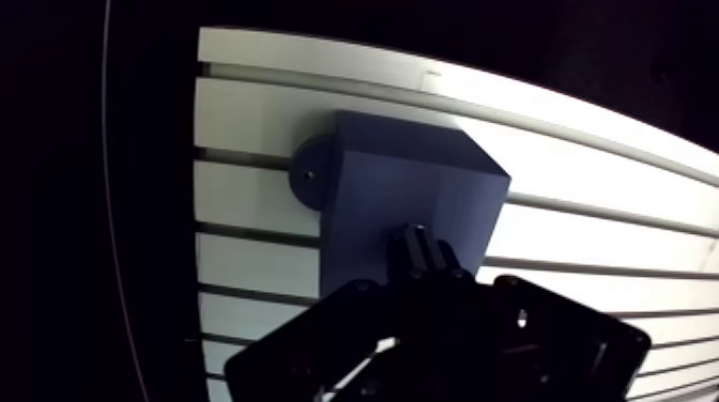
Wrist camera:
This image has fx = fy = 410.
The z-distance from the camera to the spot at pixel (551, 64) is 216 millimetres.
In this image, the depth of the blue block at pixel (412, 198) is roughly 171 millimetres.
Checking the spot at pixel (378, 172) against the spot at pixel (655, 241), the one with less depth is the spot at pixel (378, 172).
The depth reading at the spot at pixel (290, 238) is 263 millimetres.
